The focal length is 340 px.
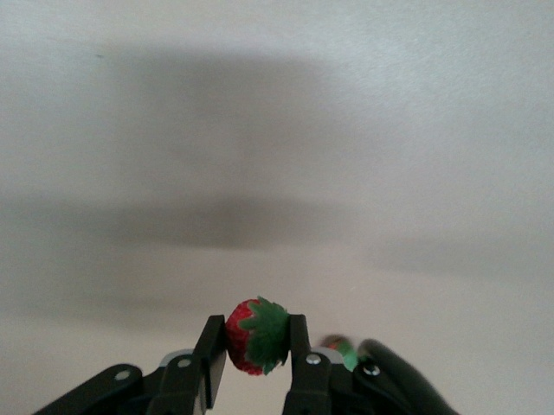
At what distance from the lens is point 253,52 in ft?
0.712

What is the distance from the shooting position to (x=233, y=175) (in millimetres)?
251

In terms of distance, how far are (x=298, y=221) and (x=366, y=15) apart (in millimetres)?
147

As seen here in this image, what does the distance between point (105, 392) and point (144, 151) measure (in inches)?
7.23

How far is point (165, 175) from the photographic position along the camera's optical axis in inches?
10.01

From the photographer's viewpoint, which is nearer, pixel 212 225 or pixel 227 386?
pixel 212 225

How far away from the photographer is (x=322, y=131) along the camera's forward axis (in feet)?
0.769

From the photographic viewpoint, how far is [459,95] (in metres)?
0.219

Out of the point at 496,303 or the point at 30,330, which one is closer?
the point at 496,303

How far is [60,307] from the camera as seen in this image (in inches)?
12.19

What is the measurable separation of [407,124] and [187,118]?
0.502ft

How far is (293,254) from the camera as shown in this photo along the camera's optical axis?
27.3cm

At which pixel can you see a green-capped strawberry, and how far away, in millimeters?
(256, 335), 144 millimeters

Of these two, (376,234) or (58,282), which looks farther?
(58,282)

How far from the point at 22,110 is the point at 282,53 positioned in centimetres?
19.3

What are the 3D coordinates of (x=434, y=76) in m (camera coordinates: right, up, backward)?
(0.100, 0.086, -0.216)

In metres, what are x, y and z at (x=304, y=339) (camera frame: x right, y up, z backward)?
(0.010, -0.052, -0.134)

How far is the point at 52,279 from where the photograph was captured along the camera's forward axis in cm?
29.8
